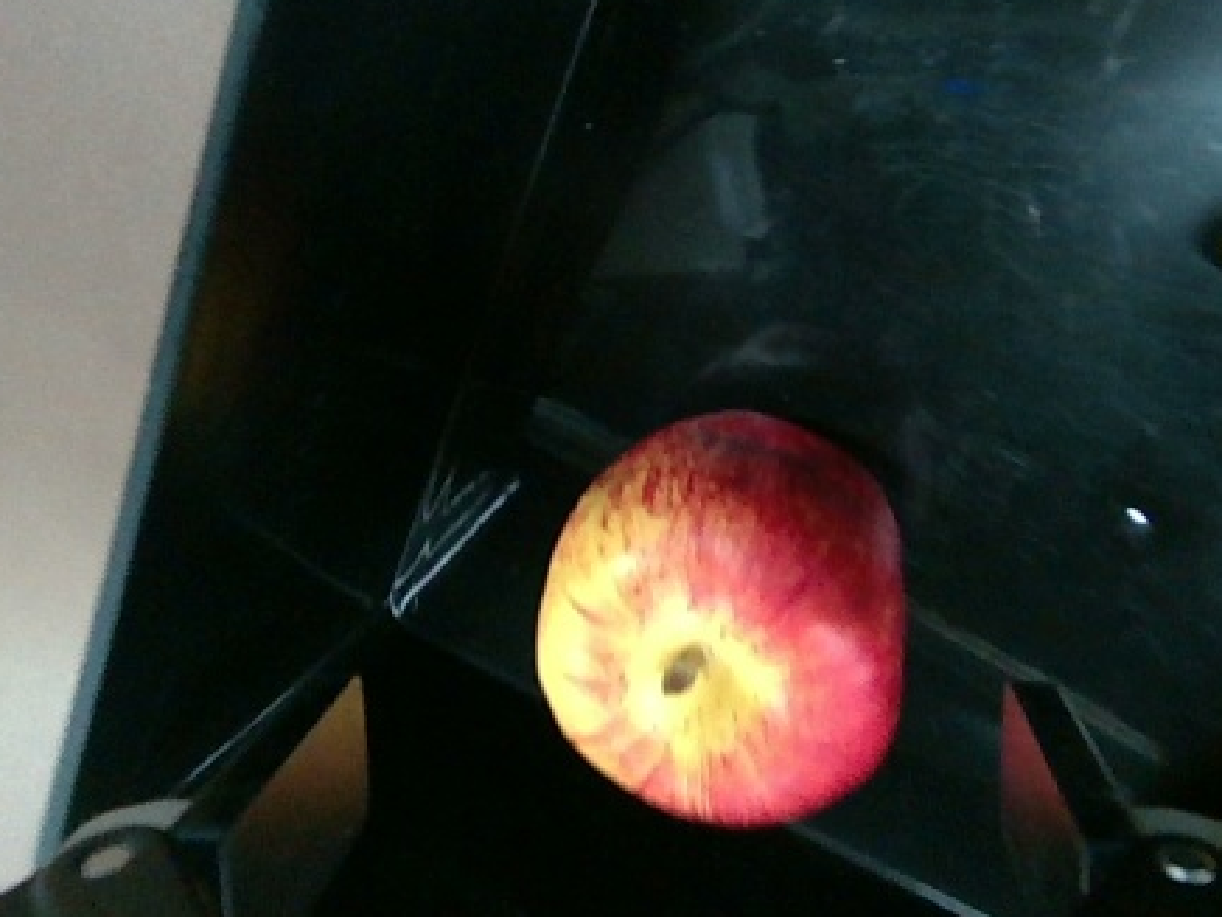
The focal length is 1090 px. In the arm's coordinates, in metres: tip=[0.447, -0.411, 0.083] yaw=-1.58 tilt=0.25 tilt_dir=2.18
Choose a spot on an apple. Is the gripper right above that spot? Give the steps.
Apple: at (721, 618)
Going straight down, the gripper lands at: (718, 663)
Gap right in the image: about 0.001 m
Gap up in the image: about 0.008 m
Image right, in the arm's axes = (cos(yaw), sin(yaw)) = (cos(-1.58), sin(-1.58)) = (-0.009, -1.000)
Image up, in the arm's axes = (-sin(yaw), cos(yaw)) = (1.000, -0.009)
Move = gap right * image right + gap up * image up = 0.001 * (-0.009, -1.000) + 0.008 * (1.000, -0.009) = (0.008, -0.001) m
Goal = tip + move = (0.447, -0.411) + (0.008, -0.001) = (0.455, -0.412) m
Distance to move = sqrt(0.008^2 + (-0.001)^2) = 0.008 m
Lined up (within 0.02 m)? 0.008 < 0.02, so yes
